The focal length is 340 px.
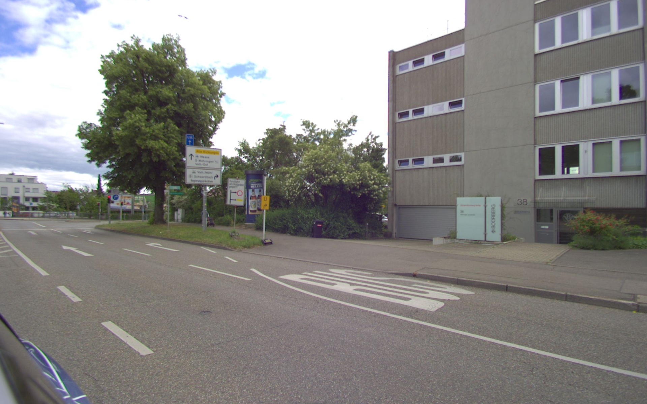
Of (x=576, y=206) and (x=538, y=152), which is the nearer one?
(x=576, y=206)

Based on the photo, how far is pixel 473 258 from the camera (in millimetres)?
9877

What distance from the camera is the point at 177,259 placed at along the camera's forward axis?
11456 millimetres

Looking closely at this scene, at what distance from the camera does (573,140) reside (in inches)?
653

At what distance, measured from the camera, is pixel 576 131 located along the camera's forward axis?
16503mm

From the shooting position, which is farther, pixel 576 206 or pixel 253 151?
pixel 253 151

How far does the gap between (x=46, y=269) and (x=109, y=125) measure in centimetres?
1853

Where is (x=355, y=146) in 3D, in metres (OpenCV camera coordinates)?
(2.79, -3.95, 25.38)

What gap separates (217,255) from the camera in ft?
41.7

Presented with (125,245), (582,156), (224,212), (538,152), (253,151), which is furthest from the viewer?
(253,151)

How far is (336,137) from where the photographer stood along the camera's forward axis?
72.6 feet

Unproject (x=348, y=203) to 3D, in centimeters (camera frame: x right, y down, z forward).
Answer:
(182, 18, 2016)

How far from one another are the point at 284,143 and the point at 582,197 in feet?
51.6

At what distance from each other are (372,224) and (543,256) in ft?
44.7

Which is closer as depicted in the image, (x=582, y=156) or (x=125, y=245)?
(x=125, y=245)

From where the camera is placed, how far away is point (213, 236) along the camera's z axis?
17.7m

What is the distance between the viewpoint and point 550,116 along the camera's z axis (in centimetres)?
1724

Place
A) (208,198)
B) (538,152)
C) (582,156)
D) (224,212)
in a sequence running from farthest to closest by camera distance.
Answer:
(208,198)
(224,212)
(582,156)
(538,152)

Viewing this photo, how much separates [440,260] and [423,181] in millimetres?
12744

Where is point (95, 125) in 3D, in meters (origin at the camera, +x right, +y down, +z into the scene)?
(-15.94, -5.26, 24.06)

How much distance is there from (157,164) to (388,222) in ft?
60.1

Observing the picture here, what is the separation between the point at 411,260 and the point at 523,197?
11.3 metres

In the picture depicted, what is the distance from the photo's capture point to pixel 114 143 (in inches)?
962
